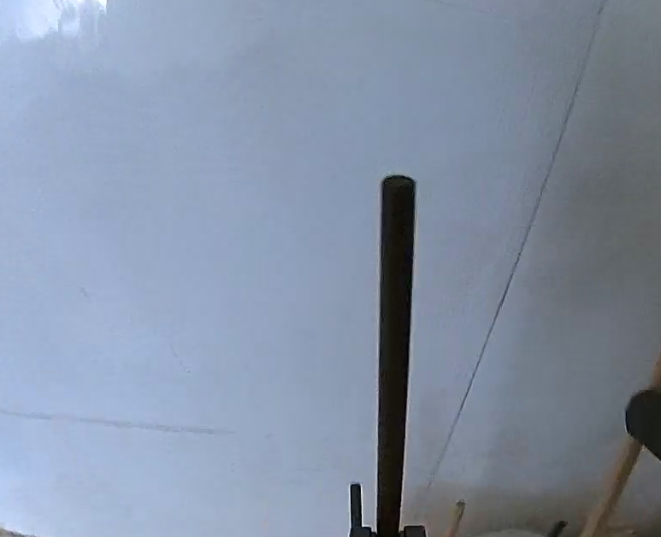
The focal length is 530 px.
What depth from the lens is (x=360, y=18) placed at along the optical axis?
0.159 meters

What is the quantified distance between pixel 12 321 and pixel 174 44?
15.8 centimetres

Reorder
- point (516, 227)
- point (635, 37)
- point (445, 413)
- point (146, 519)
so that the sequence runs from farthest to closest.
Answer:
point (146, 519) > point (445, 413) > point (516, 227) > point (635, 37)

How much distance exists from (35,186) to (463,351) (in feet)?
0.656

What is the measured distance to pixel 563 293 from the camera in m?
0.215

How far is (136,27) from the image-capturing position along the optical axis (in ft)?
0.522

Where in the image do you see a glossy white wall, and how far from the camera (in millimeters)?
(208,166), 190 millimeters

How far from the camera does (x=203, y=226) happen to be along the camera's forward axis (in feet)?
0.668

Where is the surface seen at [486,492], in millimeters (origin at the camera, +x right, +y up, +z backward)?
(96, -135, -293)

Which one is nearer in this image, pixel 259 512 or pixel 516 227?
pixel 516 227

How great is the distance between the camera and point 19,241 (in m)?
0.205

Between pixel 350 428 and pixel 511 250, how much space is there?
128 millimetres

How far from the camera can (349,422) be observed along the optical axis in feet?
0.870

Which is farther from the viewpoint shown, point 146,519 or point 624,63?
point 146,519

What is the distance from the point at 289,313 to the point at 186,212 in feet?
0.206

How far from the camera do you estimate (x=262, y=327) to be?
23.1 cm

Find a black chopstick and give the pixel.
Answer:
(396,337)

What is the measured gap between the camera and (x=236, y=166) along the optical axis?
0.624 feet

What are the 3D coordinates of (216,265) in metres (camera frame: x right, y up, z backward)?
(-0.046, 0.002, -0.214)
